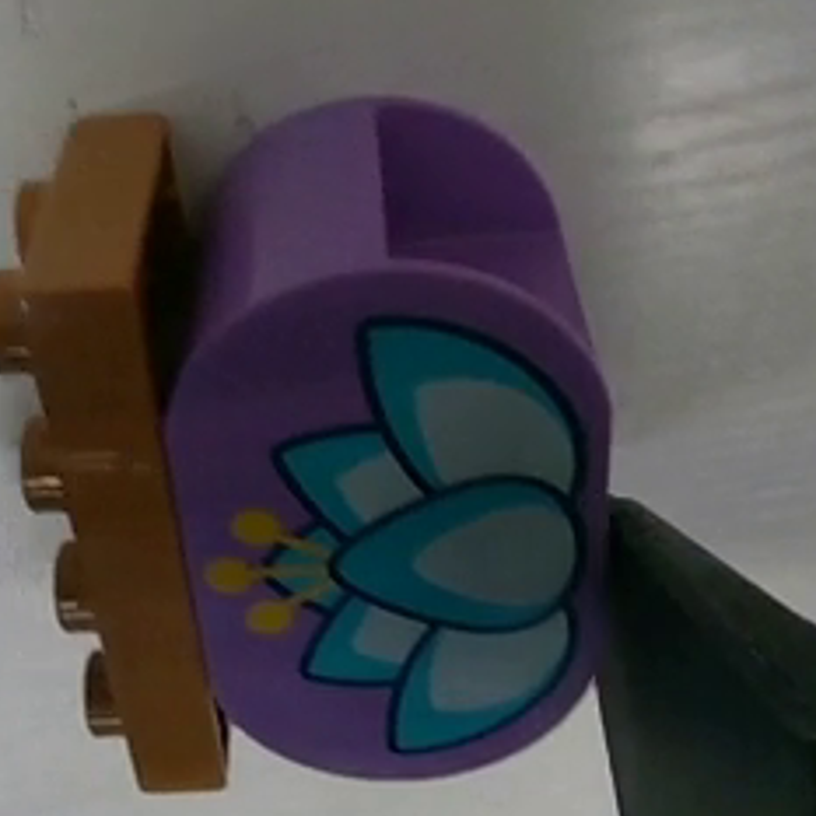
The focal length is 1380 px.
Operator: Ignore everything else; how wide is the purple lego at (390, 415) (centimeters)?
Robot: 3.8 centimeters
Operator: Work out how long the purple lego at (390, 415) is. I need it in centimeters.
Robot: 6.7 centimeters
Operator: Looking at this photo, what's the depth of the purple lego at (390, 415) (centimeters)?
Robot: 11.6 centimeters
